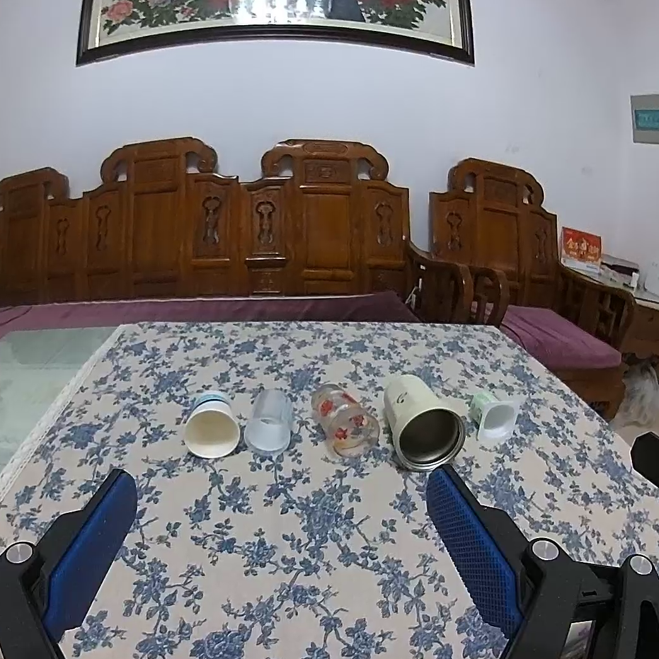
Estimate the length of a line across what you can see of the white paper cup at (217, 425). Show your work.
Real size ≈ 6.9 cm
Opposite edges: (184, 425), (239, 425)
Size in pixels = 239 - 184 = 55 px
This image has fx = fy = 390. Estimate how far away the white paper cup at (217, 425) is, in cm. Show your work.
Distance = focal length × real size / size in pixels = 390 × 6.9 / 55 = 48.9 cm
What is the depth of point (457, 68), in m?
1.239
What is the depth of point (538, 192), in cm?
140.8
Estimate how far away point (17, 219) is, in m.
1.443
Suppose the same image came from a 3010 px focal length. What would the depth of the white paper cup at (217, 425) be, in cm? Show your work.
Distance = focal length × real size / size in pixels = 3010 × 6.9 / 55 = 377.6 cm
